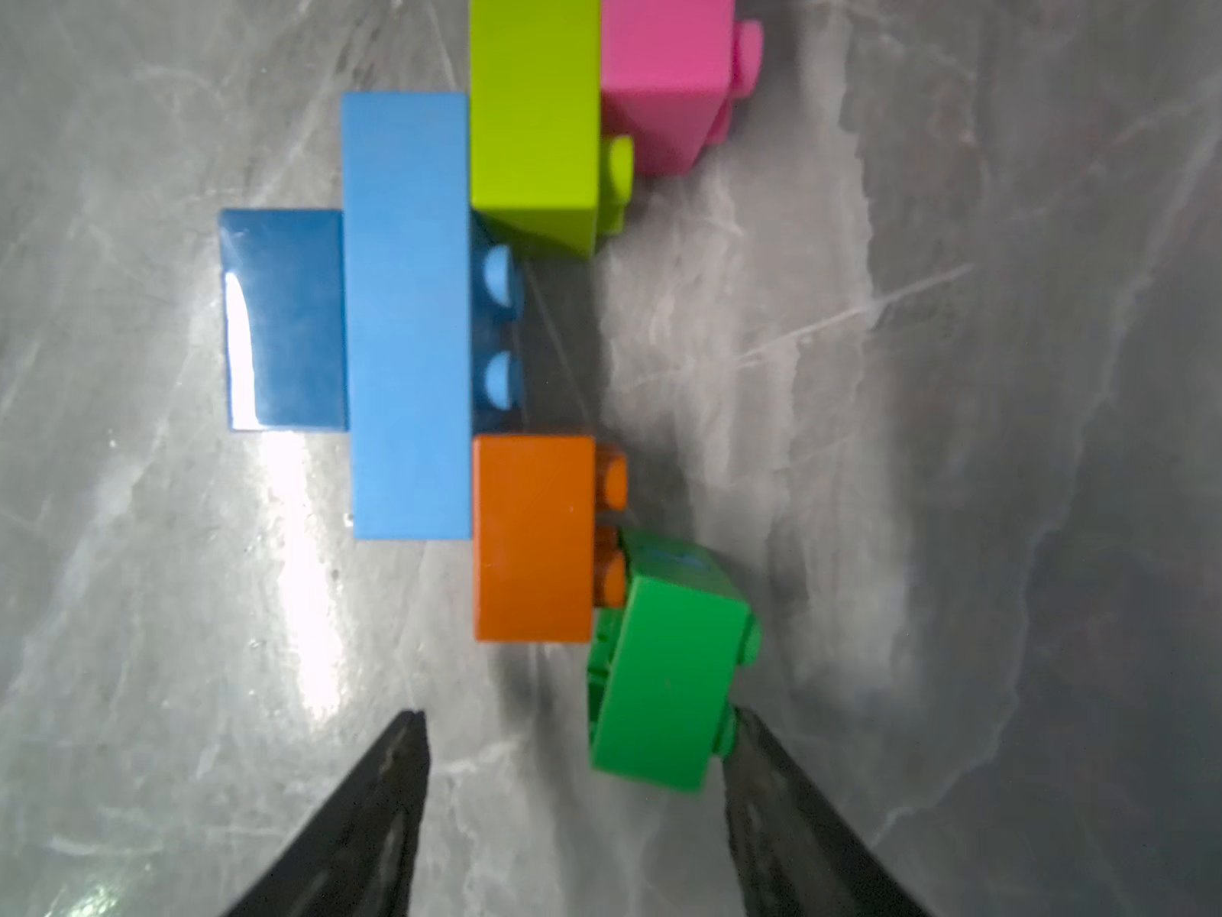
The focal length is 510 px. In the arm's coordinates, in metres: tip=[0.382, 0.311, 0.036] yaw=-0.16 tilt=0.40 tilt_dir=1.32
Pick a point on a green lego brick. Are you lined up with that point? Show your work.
Green lego brick: at (670, 647)
Spot straight below the gripper: (559, 680)
Gap right in the image ~ 0.017 m
Gap up in the image ~ 0.022 m
Image right, in the arm's axes = (cos(yaw), sin(yaw)) = (cos(-0.16), sin(-0.16)) = (0.987, -0.159)
Image up, in the arm's axes = (-sin(yaw), cos(yaw)) = (0.159, 0.987)
Move = gap right * image right + gap up * image up = 0.017 * (0.987, -0.159) + 0.022 * (0.159, 0.987) = (0.020, 0.019) m
Goal = tip + move = (0.382, 0.311) + (0.020, 0.019) = (0.402, 0.330) m
Distance to move = sqrt(0.020**2 + 0.019**2) = 0.028 m
Lined up (within 0.02 m)? 0.028 >= 0.02, so no
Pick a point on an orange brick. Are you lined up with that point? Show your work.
Orange brick: at (548, 558)
Spot straight below the gripper: (559, 680)
Gap right in the image ~ -0.003 m
Gap up in the image ~ 0.035 m
Image right, in the arm's axes = (cos(yaw), sin(yaw)) = (cos(-0.16), sin(-0.16)) = (0.987, -0.159)
Image up, in the arm's axes = (-sin(yaw), cos(yaw)) = (0.159, 0.987)
Move = gap right * image right + gap up * image up = -0.003 * (0.987, -0.159) + 0.035 * (0.159, 0.987) = (0.003, 0.035) m
Goal = tip + move = (0.382, 0.311) + (0.003, 0.035) = (0.385, 0.346) m
Distance to move = sqrt(0.003**2 + 0.035**2) = 0.035 m
Lined up (within 0.02 m)? 0.035 >= 0.02, so no
